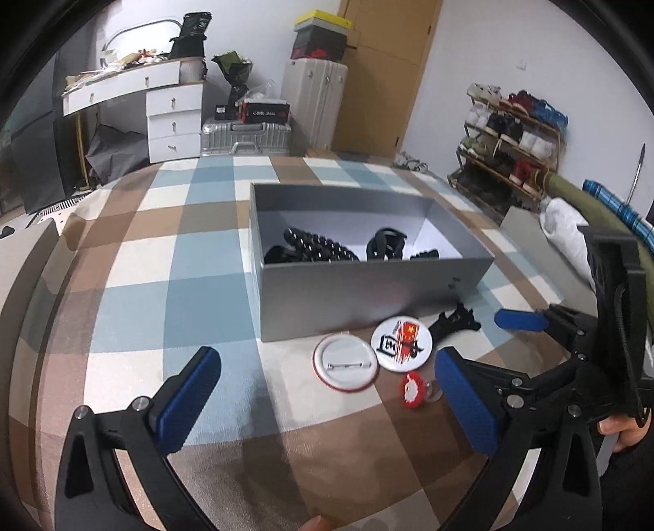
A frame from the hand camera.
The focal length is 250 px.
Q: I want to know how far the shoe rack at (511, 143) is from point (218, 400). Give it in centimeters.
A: 158.1 cm.
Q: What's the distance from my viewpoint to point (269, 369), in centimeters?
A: 14.2 cm.
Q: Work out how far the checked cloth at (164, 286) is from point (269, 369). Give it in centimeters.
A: 10.7 cm.
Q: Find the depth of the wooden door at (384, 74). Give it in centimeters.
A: 156.6 cm.
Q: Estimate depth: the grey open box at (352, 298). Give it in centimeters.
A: 14.6 cm.
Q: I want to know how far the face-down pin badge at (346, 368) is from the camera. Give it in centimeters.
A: 14.9 cm.
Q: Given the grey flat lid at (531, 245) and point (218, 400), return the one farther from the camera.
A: The grey flat lid at (531, 245).
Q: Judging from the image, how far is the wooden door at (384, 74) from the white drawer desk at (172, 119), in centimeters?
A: 169.4 cm.
